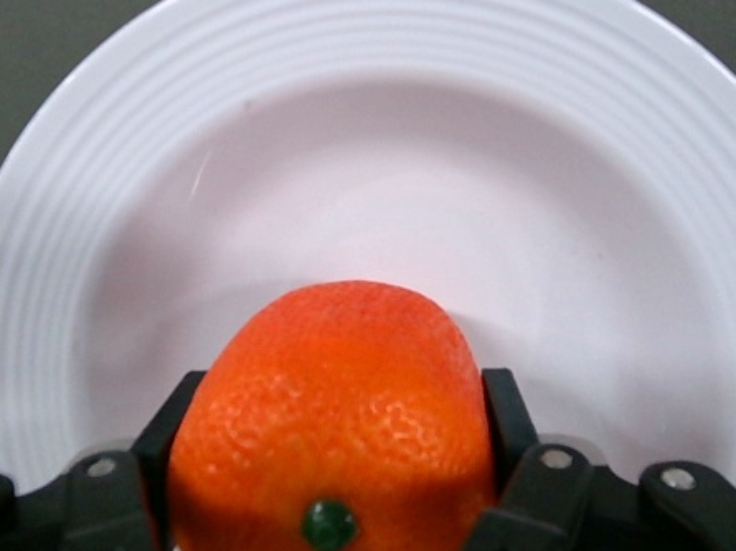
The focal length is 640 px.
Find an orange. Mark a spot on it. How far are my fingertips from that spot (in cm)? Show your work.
Where the fingertips would meet: pixel (350, 425), depth ≈ 16.4 cm
Orange: pixel (332, 449), depth ≈ 11.0 cm
Ahead = object depth - fingertip depth = 11.0 - 16.4 = -5.4 cm
Right of the fingertips ≈ 0.0 cm
Down from the fingertips ≈ -1.6 cm
Distance = sqrt(ahead^2 + right^2 + down^2) = sqrt((-5.4)^2 + 0.0^2 + (-1.6)^2) = 5.6 cm
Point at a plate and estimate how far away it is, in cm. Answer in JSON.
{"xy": [461, 122], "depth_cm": 16.1}
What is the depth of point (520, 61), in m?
0.151
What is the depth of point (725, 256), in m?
0.151
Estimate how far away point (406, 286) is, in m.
0.176
